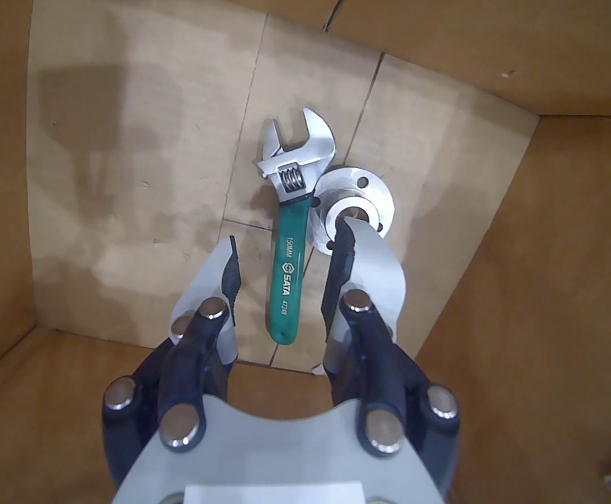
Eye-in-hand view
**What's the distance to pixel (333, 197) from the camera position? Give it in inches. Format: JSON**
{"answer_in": 6.0}

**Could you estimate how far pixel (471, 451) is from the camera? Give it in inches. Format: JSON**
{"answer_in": 6.5}

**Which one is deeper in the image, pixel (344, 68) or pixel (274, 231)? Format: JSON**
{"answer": "pixel (274, 231)"}

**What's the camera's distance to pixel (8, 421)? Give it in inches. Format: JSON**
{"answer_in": 4.8}

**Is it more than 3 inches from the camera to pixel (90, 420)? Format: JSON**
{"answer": true}

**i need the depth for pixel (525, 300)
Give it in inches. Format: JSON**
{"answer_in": 6.1}

